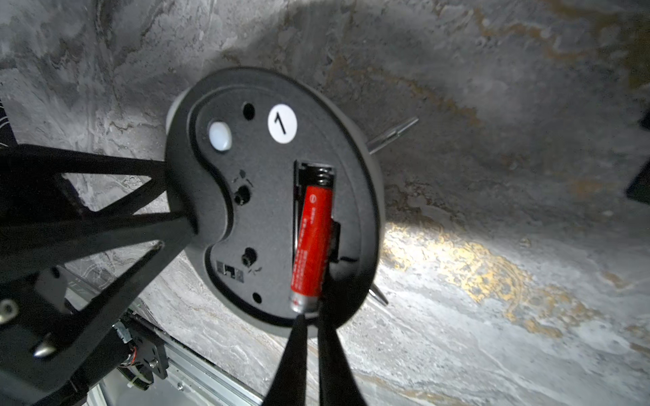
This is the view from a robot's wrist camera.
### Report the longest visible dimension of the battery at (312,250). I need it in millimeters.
56 millimeters

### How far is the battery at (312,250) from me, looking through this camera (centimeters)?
9.1 centimeters

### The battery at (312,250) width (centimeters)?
1.3 centimeters

